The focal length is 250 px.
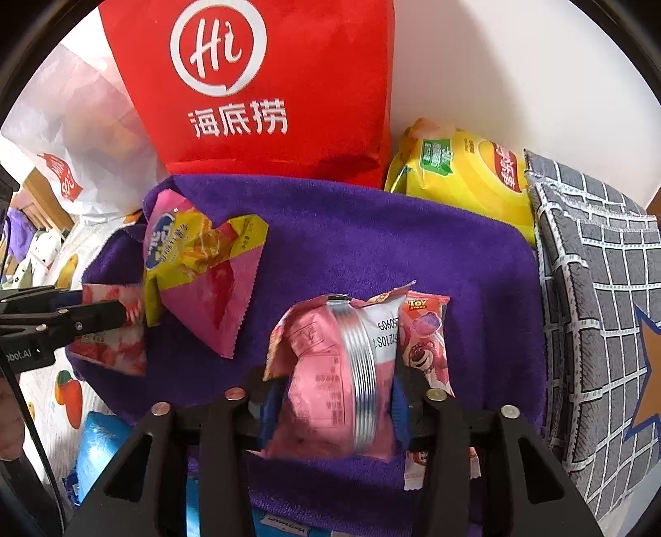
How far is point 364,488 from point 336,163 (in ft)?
0.692

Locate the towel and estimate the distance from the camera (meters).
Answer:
(371, 248), 0.185 meters

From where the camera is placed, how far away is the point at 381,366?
0.289 feet

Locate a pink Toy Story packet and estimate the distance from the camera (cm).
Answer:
(424, 342), 13.0 cm

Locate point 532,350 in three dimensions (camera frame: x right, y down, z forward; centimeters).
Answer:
(11.1, 3.9, 10.8)

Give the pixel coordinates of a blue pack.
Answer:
(98,447)

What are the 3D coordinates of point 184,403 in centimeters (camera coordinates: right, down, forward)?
(-10.1, 8.3, 13.6)

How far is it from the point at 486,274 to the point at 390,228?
0.079 metres

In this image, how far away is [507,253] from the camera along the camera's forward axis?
0.492ft

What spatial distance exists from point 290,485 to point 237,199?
0.220 meters

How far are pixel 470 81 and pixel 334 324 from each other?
0.265 meters

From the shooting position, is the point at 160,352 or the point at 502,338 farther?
the point at 160,352

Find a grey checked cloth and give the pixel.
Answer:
[600, 309]

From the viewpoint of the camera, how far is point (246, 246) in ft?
0.581

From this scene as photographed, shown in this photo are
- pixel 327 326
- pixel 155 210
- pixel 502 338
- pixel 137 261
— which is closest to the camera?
pixel 327 326

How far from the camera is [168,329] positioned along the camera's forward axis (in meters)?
0.163

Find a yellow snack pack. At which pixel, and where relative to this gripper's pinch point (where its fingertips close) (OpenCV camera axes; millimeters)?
(462, 177), offset (100, -119, 44)

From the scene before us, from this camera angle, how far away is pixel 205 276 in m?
0.142

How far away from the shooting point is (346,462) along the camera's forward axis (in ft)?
0.378

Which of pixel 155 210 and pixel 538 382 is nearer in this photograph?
pixel 538 382

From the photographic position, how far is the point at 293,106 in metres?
0.137

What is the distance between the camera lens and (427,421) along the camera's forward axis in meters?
0.070
